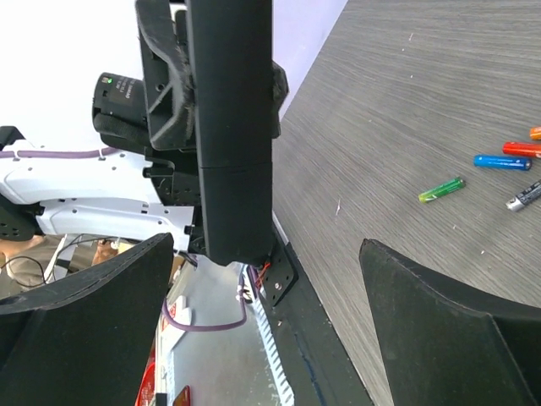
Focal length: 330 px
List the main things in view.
Gripper fingers, a robot arm, a table, small coloured cylinders, cables
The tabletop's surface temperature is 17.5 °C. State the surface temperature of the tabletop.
17.5 °C
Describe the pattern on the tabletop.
Fine, streaky wood grain
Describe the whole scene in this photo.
A grey wood-grain tabletop with a few small, colourful cylinders at the right fills much of the view. Two dark gripper fingers reach in from the bottom corners, and a black and white robot arm stands at the left. Below the table's edge, the floor, some cables and other clutter can be seen.
in the picture how much farther away the table located at [406, 85] is than the spot at pixel [506, 167]
A rough figure will do.
5 inches
